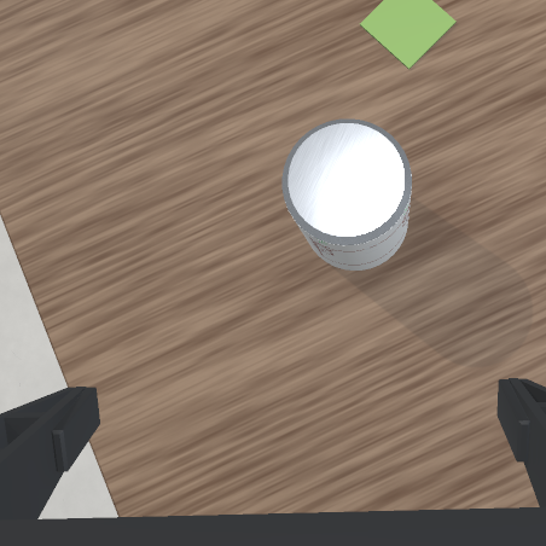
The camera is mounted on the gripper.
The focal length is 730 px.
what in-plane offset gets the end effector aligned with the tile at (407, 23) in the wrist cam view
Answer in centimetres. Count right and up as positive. (+5.5, +9.1)
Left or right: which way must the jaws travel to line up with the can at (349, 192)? right
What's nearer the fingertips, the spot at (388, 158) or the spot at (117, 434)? spot at (388, 158)
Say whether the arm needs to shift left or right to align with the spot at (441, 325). right
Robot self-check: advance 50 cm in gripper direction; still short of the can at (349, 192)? No
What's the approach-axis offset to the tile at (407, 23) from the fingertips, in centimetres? 43.5
